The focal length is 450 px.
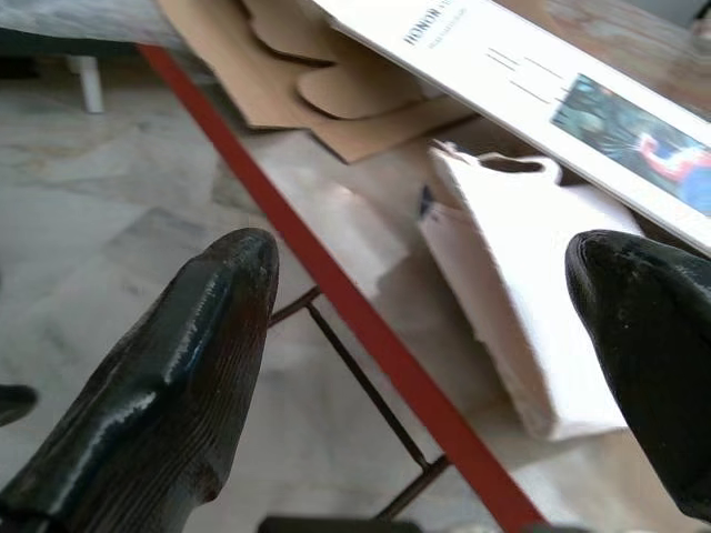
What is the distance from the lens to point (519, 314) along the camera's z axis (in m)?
0.121

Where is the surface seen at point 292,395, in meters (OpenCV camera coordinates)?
(-0.128, 0.271, 0.933)

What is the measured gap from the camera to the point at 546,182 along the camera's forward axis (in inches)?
7.08

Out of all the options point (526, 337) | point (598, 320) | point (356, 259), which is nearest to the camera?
point (598, 320)

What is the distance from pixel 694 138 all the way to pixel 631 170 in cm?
4.2

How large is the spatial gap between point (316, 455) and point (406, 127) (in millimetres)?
790

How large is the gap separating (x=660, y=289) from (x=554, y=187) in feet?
0.401

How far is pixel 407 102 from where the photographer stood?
22.0 cm

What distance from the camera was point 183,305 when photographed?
0.065 meters

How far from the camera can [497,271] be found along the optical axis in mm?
130

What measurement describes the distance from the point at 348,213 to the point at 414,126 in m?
0.069

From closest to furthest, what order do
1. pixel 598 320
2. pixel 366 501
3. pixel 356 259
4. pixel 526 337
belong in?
pixel 598 320 → pixel 526 337 → pixel 356 259 → pixel 366 501

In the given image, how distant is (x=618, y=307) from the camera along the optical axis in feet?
0.264

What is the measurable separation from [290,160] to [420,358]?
0.096 meters

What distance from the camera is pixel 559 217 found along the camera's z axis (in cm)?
16.5

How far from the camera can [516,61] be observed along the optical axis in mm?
204

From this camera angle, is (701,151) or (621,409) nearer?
(621,409)

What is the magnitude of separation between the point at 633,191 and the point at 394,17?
0.422 ft

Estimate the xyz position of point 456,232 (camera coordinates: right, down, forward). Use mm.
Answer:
(33, -10, 145)

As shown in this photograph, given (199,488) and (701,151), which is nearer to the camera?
(199,488)

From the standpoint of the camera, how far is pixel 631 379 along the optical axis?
3.08 inches

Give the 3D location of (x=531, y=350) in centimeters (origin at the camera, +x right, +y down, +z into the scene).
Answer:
(4.6, 2.2, 11.7)

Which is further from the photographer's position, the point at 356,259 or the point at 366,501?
the point at 366,501
